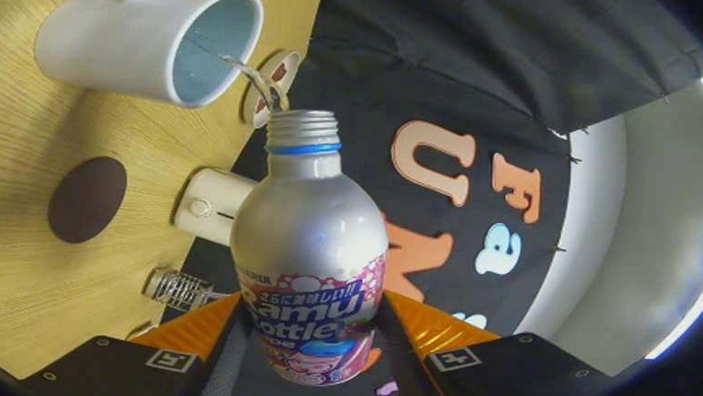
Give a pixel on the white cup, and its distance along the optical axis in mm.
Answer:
(124,46), 76 mm

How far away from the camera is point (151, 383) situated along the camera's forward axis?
0.172ft

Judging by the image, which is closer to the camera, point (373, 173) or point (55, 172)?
point (55, 172)

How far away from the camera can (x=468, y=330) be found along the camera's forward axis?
10.2cm

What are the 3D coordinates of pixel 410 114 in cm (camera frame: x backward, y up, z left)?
(-85.3, 28.1, -18.1)

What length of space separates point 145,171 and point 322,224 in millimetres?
262

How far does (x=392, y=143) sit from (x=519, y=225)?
542 mm

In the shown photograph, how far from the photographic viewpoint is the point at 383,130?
2.730 ft

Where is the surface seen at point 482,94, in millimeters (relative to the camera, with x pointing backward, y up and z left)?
(-907, 397, -464)

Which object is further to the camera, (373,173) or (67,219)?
(373,173)

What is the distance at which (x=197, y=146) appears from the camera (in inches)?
14.79

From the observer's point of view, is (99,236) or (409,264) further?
(409,264)

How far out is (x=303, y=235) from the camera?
99 mm

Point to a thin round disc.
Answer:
(276, 89)

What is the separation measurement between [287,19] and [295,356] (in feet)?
1.935

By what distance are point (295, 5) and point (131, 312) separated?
69.5 cm

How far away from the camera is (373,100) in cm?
84.0

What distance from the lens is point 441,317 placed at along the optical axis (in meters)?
0.115

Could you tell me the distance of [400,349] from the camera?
100 millimetres

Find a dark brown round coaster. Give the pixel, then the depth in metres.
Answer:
[87,199], 0.172 metres

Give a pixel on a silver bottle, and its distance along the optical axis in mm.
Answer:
[308, 229], 99 mm
